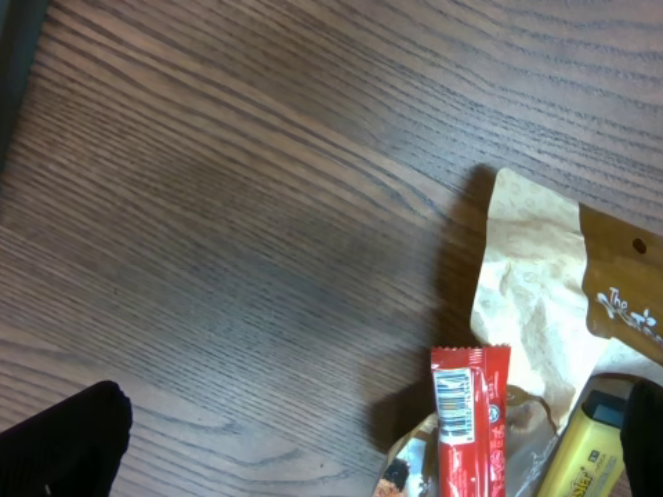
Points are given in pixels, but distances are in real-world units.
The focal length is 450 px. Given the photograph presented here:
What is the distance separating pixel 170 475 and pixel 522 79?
27.7 cm

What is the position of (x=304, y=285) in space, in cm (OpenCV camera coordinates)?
(-1.3, 1.8, 22.6)

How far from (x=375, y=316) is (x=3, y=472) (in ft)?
0.579

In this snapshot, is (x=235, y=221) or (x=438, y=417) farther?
(x=235, y=221)

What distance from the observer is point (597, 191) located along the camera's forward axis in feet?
0.689

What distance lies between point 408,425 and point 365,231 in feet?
0.364

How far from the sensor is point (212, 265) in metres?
0.226

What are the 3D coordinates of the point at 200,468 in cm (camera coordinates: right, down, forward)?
(-7.2, 12.2, 25.3)

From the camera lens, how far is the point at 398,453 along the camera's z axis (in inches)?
7.96

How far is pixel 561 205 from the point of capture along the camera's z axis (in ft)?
0.614

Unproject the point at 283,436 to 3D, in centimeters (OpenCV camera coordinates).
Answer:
(-2.6, 10.3, 24.7)

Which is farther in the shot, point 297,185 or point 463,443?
point 297,185

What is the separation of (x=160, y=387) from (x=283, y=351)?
68 millimetres

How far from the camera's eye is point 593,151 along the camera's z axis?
0.206 m

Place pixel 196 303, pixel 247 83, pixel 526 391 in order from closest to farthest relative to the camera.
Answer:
pixel 526 391 → pixel 247 83 → pixel 196 303

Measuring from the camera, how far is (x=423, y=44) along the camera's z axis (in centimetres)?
19.9

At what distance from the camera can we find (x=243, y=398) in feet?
0.794

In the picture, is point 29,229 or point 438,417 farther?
point 29,229

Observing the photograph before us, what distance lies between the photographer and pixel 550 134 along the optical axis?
0.673 feet

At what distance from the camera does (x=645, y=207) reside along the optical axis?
0.211 metres

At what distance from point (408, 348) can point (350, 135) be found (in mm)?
111

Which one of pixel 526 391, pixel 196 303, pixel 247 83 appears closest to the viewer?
pixel 526 391

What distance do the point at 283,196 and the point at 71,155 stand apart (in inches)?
3.94
